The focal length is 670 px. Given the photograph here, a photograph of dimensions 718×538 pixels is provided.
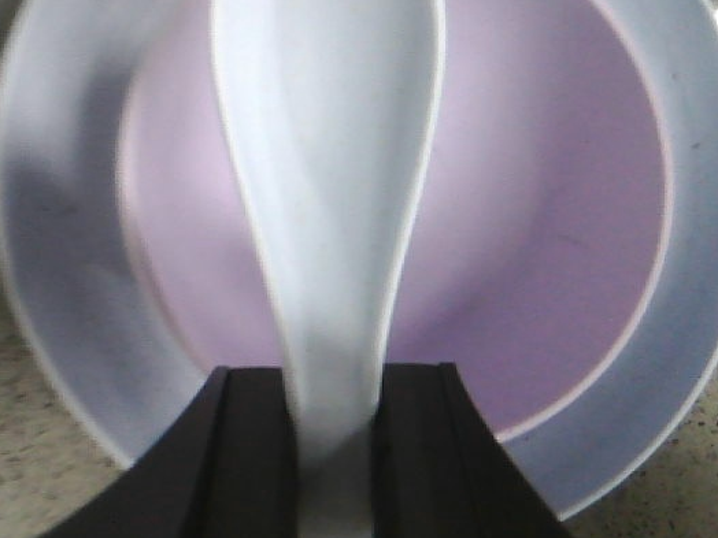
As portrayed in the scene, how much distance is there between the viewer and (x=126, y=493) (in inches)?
2.99

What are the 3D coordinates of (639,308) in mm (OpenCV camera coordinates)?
(73, 10, 182)

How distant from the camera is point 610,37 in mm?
175

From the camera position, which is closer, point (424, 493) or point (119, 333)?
point (424, 493)

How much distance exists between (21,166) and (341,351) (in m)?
0.124

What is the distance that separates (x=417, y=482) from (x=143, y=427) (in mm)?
120

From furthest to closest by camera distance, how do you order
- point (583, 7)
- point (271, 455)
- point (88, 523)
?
1. point (583, 7)
2. point (271, 455)
3. point (88, 523)

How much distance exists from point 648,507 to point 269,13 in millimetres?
214

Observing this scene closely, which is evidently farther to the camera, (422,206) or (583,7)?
(422,206)

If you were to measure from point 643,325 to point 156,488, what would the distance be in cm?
18.4

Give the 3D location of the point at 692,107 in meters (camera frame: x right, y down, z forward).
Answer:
(0.105, -0.051, 0.218)

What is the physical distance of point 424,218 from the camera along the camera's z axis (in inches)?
8.08

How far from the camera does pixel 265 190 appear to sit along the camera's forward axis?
0.355ft

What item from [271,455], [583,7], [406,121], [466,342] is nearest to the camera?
[271,455]

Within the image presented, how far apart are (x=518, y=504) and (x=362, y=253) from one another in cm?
4.3

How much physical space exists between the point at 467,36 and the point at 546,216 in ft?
0.185

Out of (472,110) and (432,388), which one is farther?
(472,110)

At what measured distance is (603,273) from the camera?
0.187 meters

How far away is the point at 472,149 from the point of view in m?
0.203

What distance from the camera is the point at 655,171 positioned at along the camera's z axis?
176 mm

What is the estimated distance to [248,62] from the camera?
0.373 feet

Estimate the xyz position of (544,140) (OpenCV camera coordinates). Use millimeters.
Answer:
(53, -37, 196)

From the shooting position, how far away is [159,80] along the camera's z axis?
17.4 cm
